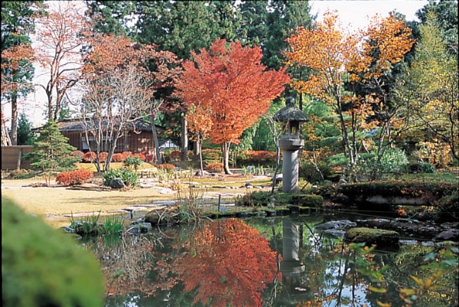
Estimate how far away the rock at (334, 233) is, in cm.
648.4
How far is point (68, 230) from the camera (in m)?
5.75
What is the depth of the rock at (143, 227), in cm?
649.2
